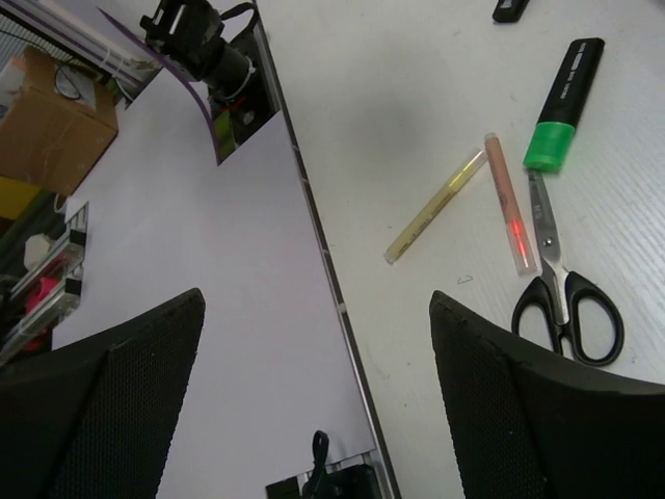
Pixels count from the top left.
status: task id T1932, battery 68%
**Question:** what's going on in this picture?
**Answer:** a gripper's two dark fingers are over a pale work surface with scissors, a marker and two thin tubes on it, and a cardboard box sits off to the upper left.

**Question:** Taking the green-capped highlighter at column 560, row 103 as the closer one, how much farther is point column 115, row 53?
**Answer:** 48.1 cm.

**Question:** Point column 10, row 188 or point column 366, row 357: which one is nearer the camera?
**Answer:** Point column 366, row 357.

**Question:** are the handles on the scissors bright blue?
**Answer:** no, the scissors have black handles.

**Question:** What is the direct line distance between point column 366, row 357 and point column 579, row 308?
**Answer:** 16.6 cm.

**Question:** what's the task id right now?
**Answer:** the task id is T1932.

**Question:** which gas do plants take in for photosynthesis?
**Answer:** carbon dioxide

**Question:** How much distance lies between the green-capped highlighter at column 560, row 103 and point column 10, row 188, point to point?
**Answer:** 405.1 cm.

